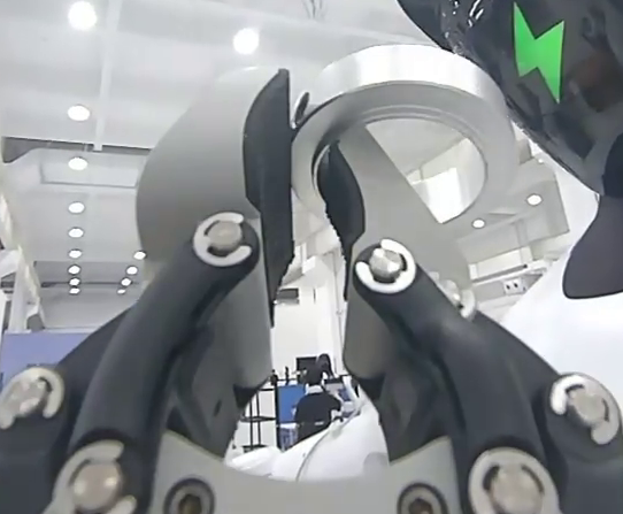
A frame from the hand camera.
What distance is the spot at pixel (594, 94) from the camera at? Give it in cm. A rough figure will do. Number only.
30
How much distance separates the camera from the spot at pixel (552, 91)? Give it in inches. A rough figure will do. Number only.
12
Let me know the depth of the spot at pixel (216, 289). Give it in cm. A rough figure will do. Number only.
8
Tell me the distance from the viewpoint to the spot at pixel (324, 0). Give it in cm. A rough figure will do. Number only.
602
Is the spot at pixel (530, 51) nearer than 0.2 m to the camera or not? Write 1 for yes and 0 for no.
0
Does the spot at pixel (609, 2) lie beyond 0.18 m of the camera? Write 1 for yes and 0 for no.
1
